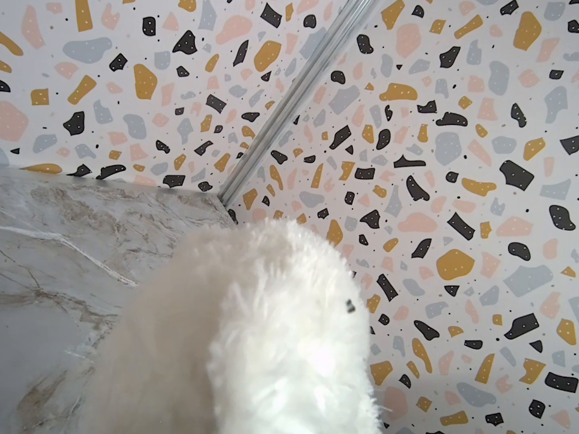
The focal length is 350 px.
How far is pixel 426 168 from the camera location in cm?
72.7

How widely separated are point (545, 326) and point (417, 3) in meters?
0.624

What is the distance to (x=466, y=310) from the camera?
26.61 inches

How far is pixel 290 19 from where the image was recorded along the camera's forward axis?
0.697m

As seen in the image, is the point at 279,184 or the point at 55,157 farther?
the point at 279,184

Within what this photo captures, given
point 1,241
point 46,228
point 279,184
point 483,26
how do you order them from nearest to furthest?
point 1,241 → point 46,228 → point 483,26 → point 279,184

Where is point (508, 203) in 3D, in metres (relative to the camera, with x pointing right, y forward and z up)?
(0.403, 0.660, 0.020)

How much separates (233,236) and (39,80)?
54.6cm

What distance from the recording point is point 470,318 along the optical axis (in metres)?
0.671

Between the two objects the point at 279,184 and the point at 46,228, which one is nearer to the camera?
the point at 46,228

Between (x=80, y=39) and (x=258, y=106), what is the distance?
1.248 ft

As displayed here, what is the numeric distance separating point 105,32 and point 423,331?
2.413 ft

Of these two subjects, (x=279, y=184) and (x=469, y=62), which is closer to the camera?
(x=469, y=62)

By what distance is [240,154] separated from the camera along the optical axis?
2.894 feet

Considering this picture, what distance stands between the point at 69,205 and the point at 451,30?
29.75 inches

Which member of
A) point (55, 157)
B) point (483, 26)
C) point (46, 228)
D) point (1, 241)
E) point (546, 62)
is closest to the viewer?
point (1, 241)

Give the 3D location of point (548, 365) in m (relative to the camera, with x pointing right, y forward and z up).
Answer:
(0.451, 0.611, -0.244)

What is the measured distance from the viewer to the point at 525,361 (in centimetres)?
62.7

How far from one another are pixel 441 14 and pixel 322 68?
0.823ft

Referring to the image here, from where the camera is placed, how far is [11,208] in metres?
0.473

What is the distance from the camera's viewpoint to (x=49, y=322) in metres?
0.399

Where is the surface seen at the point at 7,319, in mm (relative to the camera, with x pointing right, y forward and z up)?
(-311, 372, -106)

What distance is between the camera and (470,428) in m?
0.655
